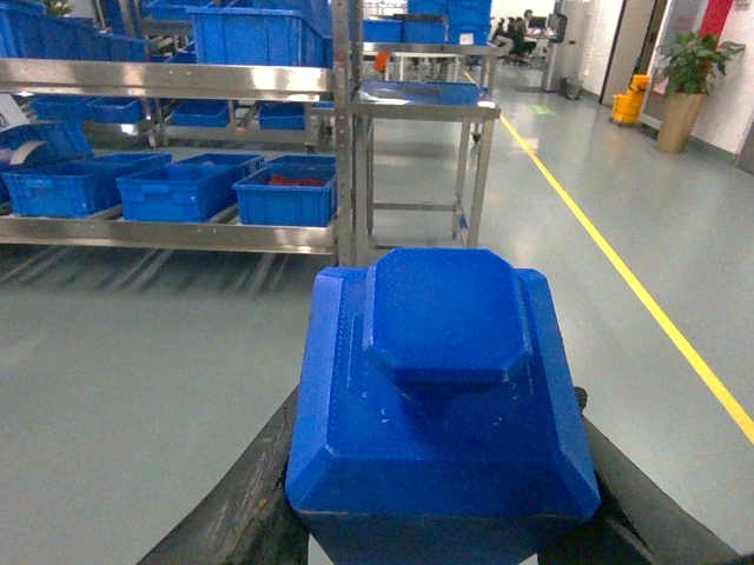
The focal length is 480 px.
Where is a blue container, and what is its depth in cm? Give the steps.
Position in the image: (441, 450)
Edges: (298, 407), (577, 407)
Apparent size = 577 - 298 = 279 px
Real size ~ 4.1 cm
Distance from the camera = focal length * real size / apparent size = 480 * 4.1 / 279 = 7.1 cm
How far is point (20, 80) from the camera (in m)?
1.52
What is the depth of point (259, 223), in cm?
181.0
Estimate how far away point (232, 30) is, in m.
1.46
